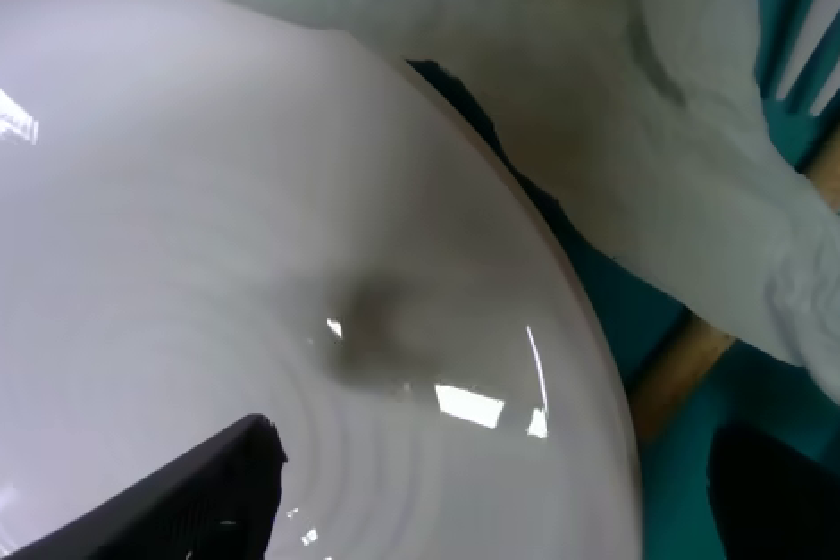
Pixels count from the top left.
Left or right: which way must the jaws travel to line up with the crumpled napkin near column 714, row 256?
Right.
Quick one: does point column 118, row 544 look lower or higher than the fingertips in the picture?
Lower.
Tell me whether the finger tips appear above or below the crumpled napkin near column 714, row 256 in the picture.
Below.
